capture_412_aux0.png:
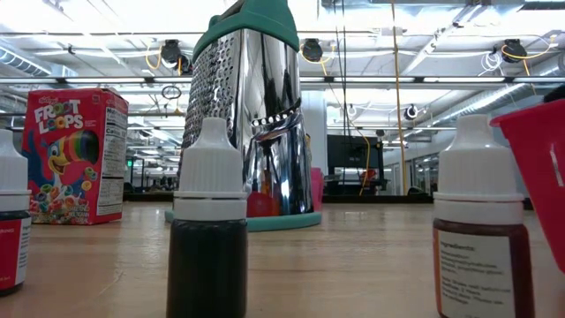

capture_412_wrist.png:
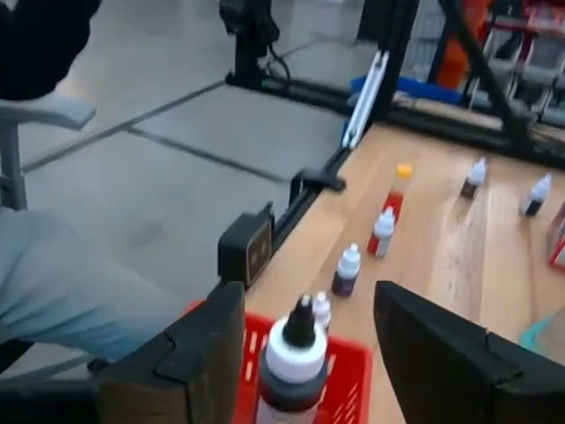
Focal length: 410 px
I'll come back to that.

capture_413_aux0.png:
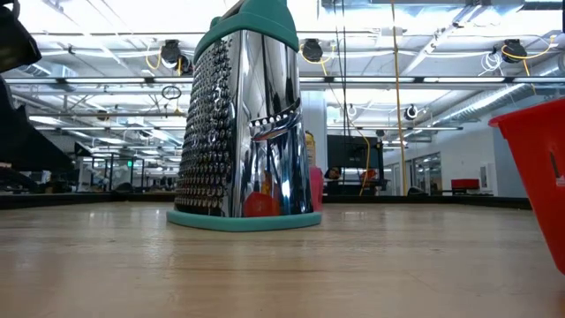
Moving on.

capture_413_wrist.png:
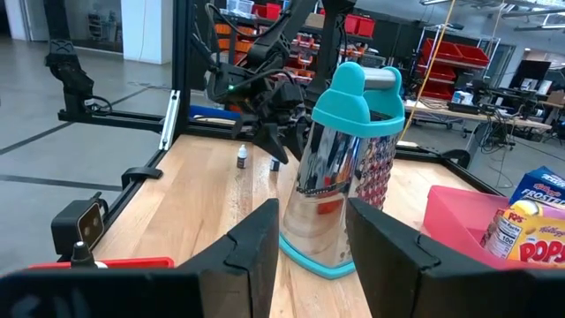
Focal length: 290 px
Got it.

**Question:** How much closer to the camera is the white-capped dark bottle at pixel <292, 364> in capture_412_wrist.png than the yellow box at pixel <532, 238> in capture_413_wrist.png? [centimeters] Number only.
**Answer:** 14.1

